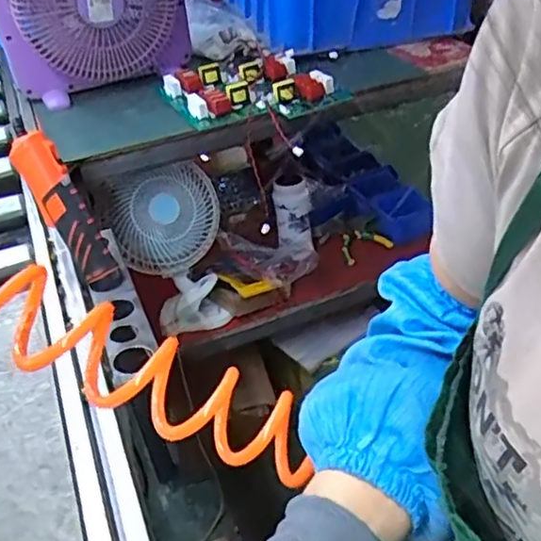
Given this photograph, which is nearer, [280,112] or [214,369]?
[280,112]

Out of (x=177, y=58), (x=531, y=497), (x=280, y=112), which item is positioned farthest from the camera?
(x=177, y=58)

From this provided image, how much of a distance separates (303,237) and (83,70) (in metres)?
0.53

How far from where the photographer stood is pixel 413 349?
0.38 metres

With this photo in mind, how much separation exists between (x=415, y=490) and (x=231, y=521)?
979 mm

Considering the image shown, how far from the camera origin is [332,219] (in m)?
1.38

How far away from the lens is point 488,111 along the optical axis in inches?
10.75

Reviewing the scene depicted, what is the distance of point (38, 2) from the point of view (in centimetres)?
92.7

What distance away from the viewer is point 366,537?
12.71 inches

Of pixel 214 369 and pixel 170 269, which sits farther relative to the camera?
pixel 214 369

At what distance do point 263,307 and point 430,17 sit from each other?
615 millimetres

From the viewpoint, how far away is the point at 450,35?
3.773 feet

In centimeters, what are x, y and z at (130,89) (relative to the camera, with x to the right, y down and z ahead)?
(-24.3, -31.5, 108.4)

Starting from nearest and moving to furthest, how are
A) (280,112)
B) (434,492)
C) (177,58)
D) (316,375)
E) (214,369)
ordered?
(434,492) < (280,112) < (177,58) < (214,369) < (316,375)

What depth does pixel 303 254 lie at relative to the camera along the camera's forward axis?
1213 millimetres

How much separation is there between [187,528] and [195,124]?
2.665 feet

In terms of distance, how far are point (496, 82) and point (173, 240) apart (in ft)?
2.79

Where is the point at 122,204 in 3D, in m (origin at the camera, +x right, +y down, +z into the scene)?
(-0.237, -0.105, 0.999)

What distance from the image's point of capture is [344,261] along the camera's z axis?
1.33 m

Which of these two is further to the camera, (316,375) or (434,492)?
(316,375)

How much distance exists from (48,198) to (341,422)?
480mm

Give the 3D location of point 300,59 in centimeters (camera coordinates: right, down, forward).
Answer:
(5.1, -36.2, 106.7)

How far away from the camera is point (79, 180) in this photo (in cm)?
91.0
